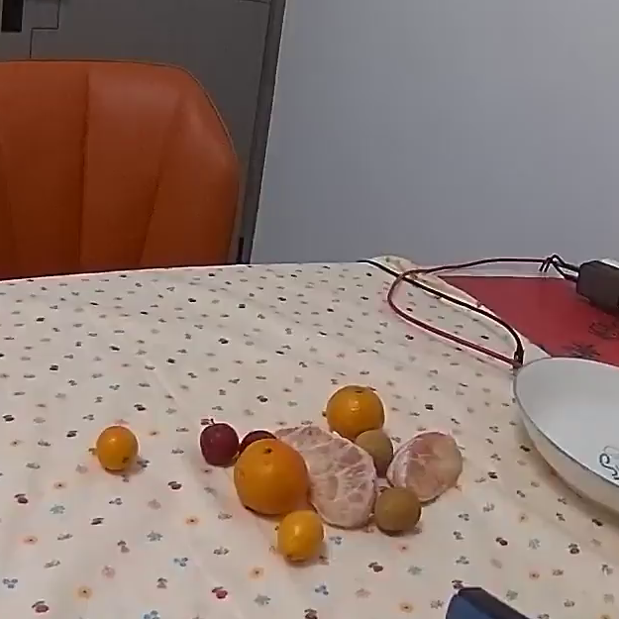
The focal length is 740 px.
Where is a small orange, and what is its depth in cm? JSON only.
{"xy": [267, 474], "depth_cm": 40.7}
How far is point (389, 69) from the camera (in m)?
1.562
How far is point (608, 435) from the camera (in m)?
0.533
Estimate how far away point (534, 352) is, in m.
0.657
